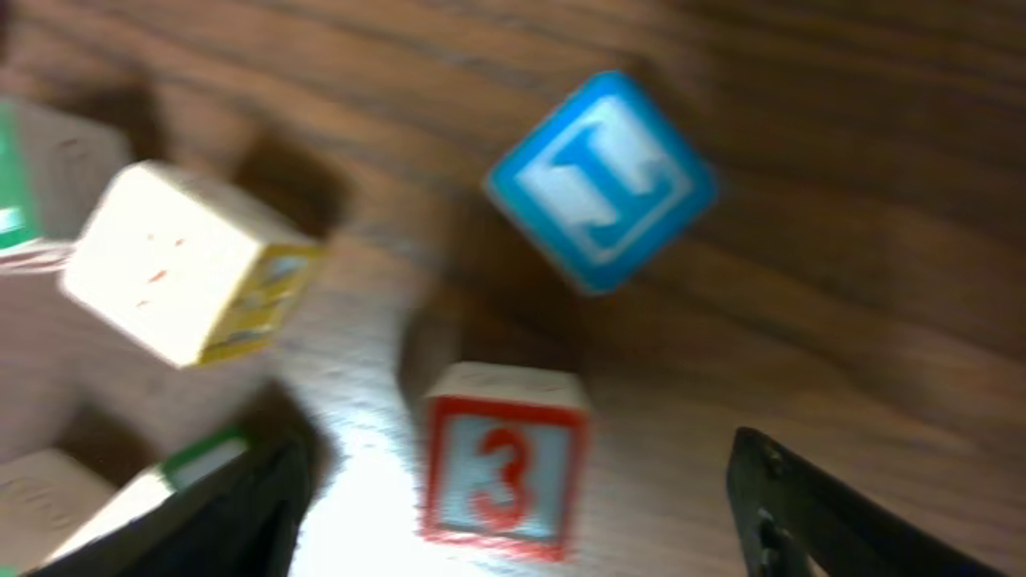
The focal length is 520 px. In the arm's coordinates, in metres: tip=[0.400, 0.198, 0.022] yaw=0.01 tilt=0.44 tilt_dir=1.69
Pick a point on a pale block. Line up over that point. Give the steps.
Pale block: at (189, 270)
Where the gripper would land: (507, 473)
Offset right in the image ≈ -0.060 m
Offset up in the image ≈ 0.038 m
Image right, in the arm's axes = (cos(yaw), sin(yaw)) = (cos(0.01), sin(0.01)) = (1.000, 0.010)
Image up, in the arm's axes = (-sin(yaw), cos(yaw)) = (-0.010, 1.000)
Move = offset right · image right + offset up · image up = -0.060 · (1.000, 0.010) + 0.038 · (-0.010, 1.000) = (-0.060, 0.037) m
Goal = tip + move = (0.400, 0.198) + (-0.060, 0.037) = (0.340, 0.235) m
Distance to move = √((-0.060)² + 0.037²) = 0.070 m
Already lined up (within 0.02 m)? 0.070 ≥ 0.02, so no
